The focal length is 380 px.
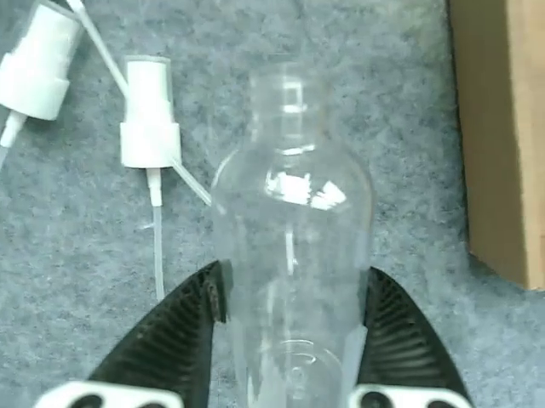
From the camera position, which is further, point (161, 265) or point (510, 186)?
point (161, 265)

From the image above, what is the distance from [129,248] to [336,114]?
109mm

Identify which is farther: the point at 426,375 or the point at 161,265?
the point at 161,265

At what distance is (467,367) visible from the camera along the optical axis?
0.189 metres

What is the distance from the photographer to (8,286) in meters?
0.175

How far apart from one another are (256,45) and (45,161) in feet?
0.333

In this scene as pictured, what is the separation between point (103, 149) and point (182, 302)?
0.093 m

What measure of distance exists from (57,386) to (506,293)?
0.220 meters

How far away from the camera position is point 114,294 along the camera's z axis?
0.178 m

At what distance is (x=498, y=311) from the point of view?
18.3cm

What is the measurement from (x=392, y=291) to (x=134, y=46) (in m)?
0.134

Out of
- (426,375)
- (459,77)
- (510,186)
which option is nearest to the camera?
(426,375)

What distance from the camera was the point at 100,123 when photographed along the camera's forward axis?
161mm

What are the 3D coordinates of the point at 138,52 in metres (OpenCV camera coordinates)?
(-0.058, -0.061, 0.155)

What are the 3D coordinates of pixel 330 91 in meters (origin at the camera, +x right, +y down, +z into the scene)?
(0.020, -0.047, 0.160)

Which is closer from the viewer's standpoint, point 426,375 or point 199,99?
point 426,375

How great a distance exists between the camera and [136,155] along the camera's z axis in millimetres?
144

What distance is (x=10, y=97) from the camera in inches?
5.48

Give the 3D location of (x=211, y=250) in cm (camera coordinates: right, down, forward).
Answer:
(-3.2, 2.1, 17.4)

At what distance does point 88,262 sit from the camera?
17.4 centimetres

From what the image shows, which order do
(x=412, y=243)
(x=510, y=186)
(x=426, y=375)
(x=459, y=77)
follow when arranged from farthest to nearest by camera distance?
(x=412, y=243), (x=459, y=77), (x=510, y=186), (x=426, y=375)

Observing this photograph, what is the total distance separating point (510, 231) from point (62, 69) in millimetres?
176

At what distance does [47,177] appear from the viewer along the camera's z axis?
165 millimetres
